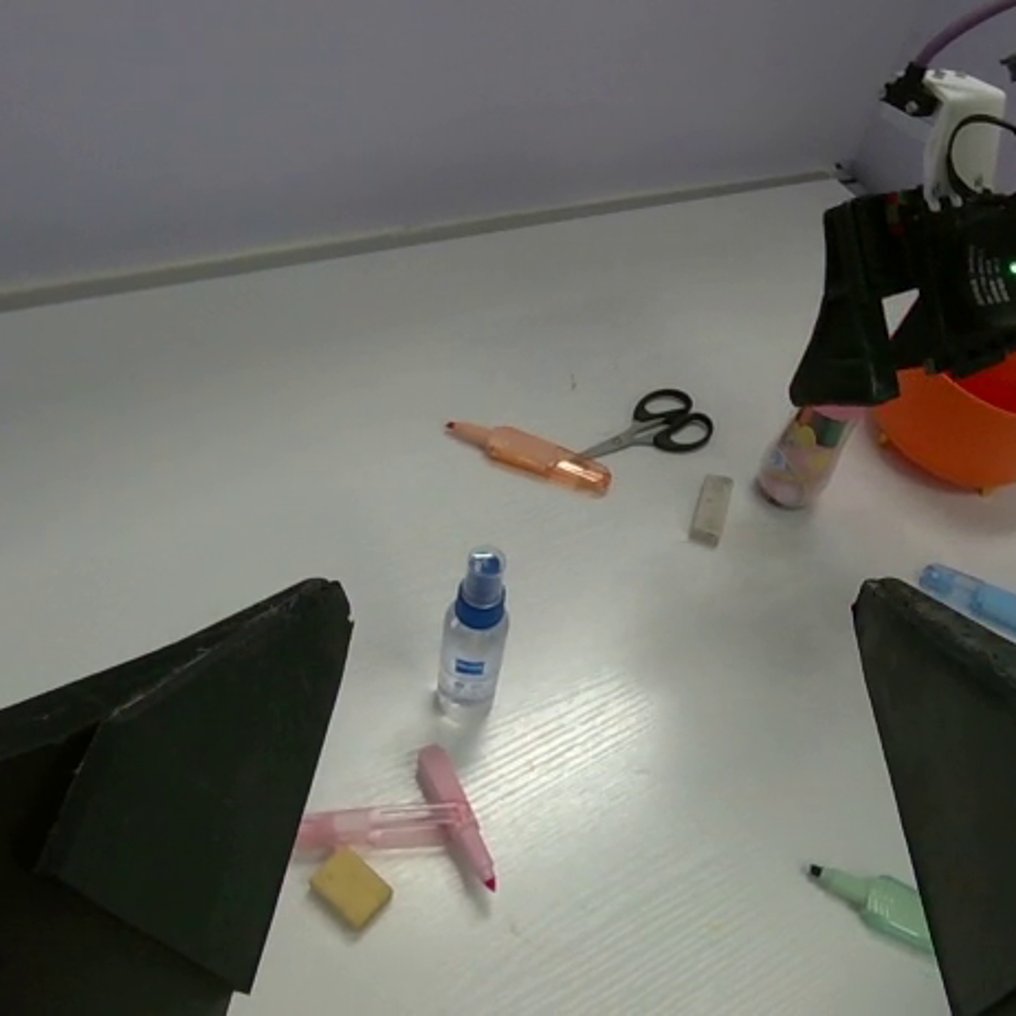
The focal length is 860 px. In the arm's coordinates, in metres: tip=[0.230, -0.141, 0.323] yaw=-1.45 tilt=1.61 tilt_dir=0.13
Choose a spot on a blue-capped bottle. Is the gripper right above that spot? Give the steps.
Blue-capped bottle: pixel (478, 621)
Where the gripper would land: (472, 992)
Error right in the picture ≈ -0.019 m
Error up in the picture ≈ 0.132 m
Picture right, in the arm's axes = (cos(yaw), sin(yaw)) = (cos(-1.45), sin(-1.45)) = (0.121, -0.993)
Picture up, in the arm's axes = (-sin(yaw), cos(yaw)) = (0.993, 0.121)
Move = error right × picture right + error up × picture up = -0.019 × (0.121, -0.993) + 0.132 × (0.993, 0.121) = (0.129, 0.035) m
New position = tip + move = (0.230, -0.141) + (0.129, 0.035) = (0.359, -0.106) m
Distance to move = √(0.129² + 0.035²) = 0.134 m
Lined up (within 0.02 m)? 0.134 ≥ 0.02, so no
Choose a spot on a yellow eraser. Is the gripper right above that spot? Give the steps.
Yellow eraser: pixel (346, 882)
Where the gripper would land: (472, 992)
Error right in the picture ≈ -0.063 m
Error up in the picture ≈ 0.040 m
Picture right, in the arm's axes = (cos(yaw), sin(yaw)) = (cos(-1.45), sin(-1.45)) = (0.121, -0.993)
Picture up, in the arm's axes = (-sin(yaw), cos(yaw)) = (0.993, 0.121)
Move = error right × picture right + error up × picture up = -0.063 × (0.121, -0.993) + 0.040 × (0.993, 0.121) = (0.032, 0.067) m
New position = tip + move = (0.230, -0.141) + (0.032, 0.067) = (0.262, -0.074) m
Distance to move = √(0.032² + 0.067²) = 0.074 m
Lined up (within 0.02 m)? 0.074 ≥ 0.02, so no
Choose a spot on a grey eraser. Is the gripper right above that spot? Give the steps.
Grey eraser: pixel (707, 526)
Where the gripper would land: (472, 992)
Error right in the picture ≈ 0.121 m
Error up in the picture ≈ 0.278 m
Picture right, in the arm's axes = (cos(yaw), sin(yaw)) = (cos(-1.45), sin(-1.45)) = (0.121, -0.993)
Picture up, in the arm's axes = (-sin(yaw), cos(yaw)) = (0.993, 0.121)
Move = error right × picture right + error up × picture up = 0.121 × (0.121, -0.993) + 0.278 × (0.993, 0.121) = (0.291, -0.087) m
New position = tip + move = (0.230, -0.141) + (0.291, -0.087) = (0.521, -0.228) m
Distance to move = √(0.291² + (-0.087)²) = 0.304 m
Lined up (within 0.02 m)? 0.304 ≥ 0.02, so no
